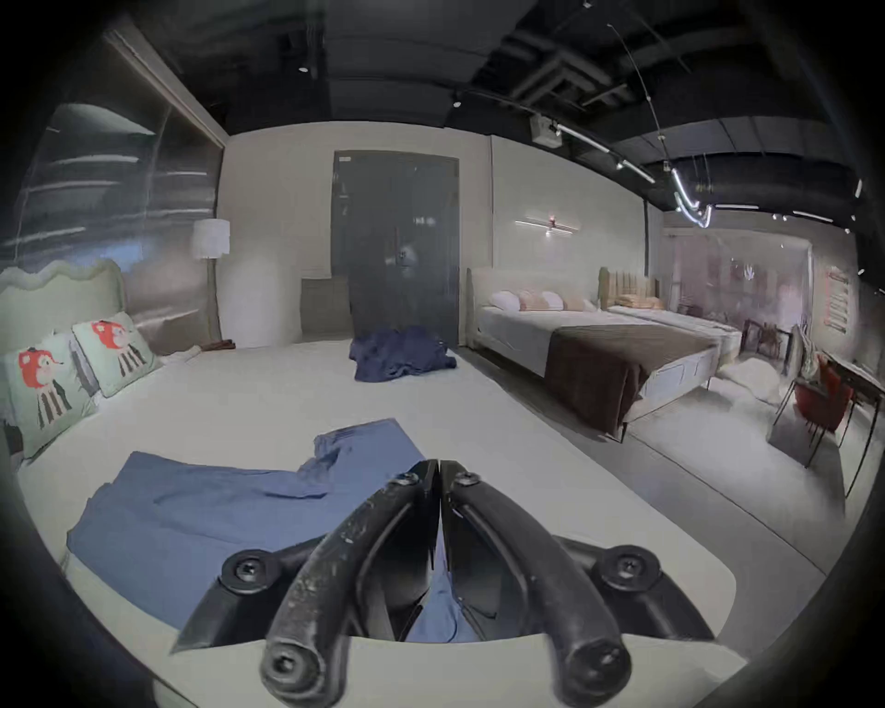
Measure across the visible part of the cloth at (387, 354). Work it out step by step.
Real span ≈ 32.5 cm
Endpoints: (355, 361), (445, 343)
Span in pixels = sqrt((445 - 355)^2 + (361 - 343)^2) = 92 px
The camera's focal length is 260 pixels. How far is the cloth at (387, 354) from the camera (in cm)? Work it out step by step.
Distance from the camera = focal length * real span / span in pixels = 260 * 32.5 / 92 = 91.8 cm
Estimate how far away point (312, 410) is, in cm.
54.7
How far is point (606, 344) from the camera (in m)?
1.28
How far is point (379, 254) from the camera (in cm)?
267.2
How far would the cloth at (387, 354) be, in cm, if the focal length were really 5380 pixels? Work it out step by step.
Distance from the camera = focal length * real span / span in pixels = 5380 * 32.5 / 92 = 1900.5 cm
